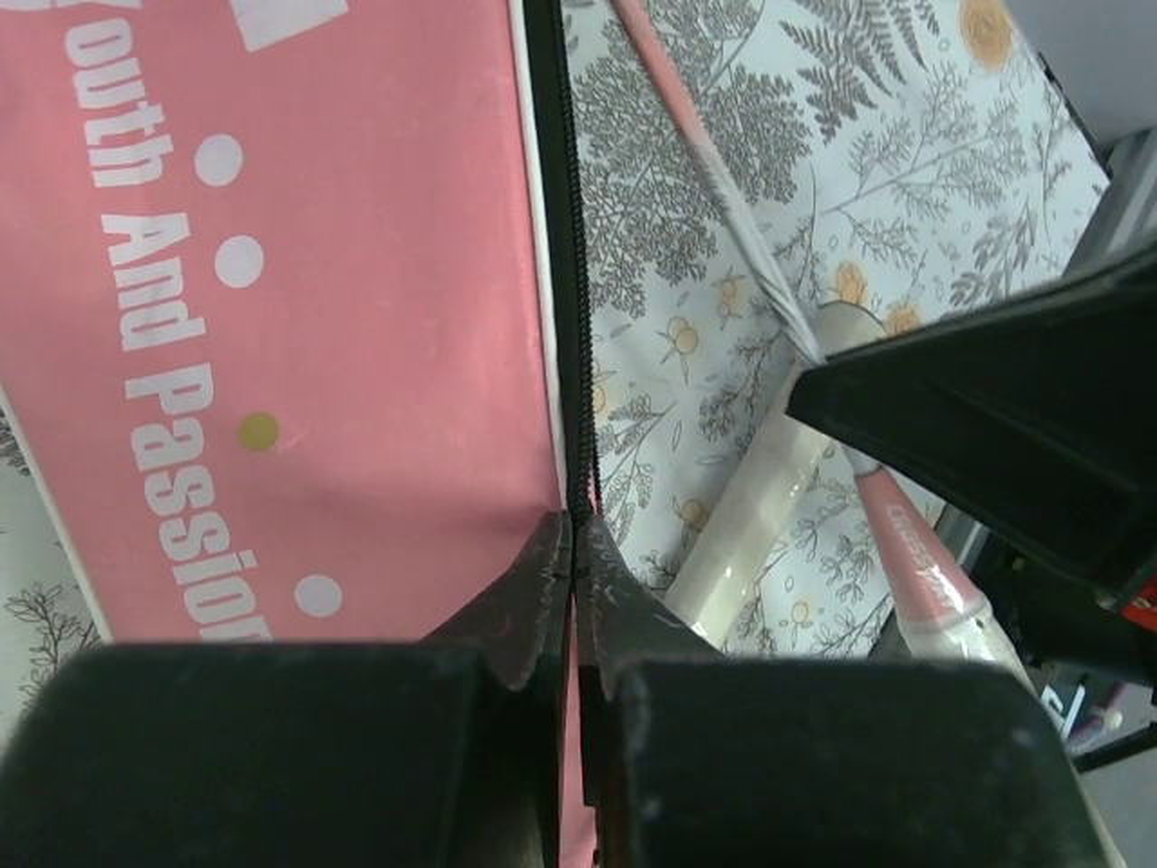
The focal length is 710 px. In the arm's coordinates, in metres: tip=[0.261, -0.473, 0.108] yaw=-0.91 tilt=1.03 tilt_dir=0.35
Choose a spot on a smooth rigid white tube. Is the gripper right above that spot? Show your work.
Smooth rigid white tube: at (713, 586)
Going straight down, the gripper lands at: (450, 520)
Offset right in the image ~ 0.091 m
Offset up in the image ~ -0.024 m
Image right, in the arm's axes = (cos(yaw), sin(yaw)) = (cos(-0.91), sin(-0.91)) = (0.614, -0.790)
Image up, in the arm's axes = (-sin(yaw), cos(yaw)) = (0.790, 0.614)
Move = offset right * image right + offset up * image up = 0.091 * (0.614, -0.790) + (-0.024) * (0.790, 0.614) = (0.037, -0.087) m
Goal = tip + move = (0.261, -0.473) + (0.037, -0.087) = (0.298, -0.560) m
Distance to move = sqrt(0.037**2 + (-0.087)**2) = 0.095 m
Lined up (within 0.02 m)? 0.095 >= 0.02, so no
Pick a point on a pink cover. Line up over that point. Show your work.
Pink cover: at (275, 371)
Going straight down, the gripper lands at: (450, 520)
Offset right in the image ~ -0.058 m
Offset up in the image ~ 0.033 m
Image right, in the arm's axes = (cos(yaw), sin(yaw)) = (cos(-0.91), sin(-0.91)) = (0.614, -0.790)
Image up, in the arm's axes = (-sin(yaw), cos(yaw)) = (0.790, 0.614)
Move = offset right * image right + offset up * image up = -0.058 * (0.614, -0.790) + 0.033 * (0.790, 0.614) = (-0.010, 0.066) m
Goal = tip + move = (0.261, -0.473) + (-0.010, 0.066) = (0.251, -0.407) m
Distance to move = sqrt((-0.010)**2 + 0.066**2) = 0.067 m
Already lined up (within 0.02 m)? 0.067 >= 0.02, so no
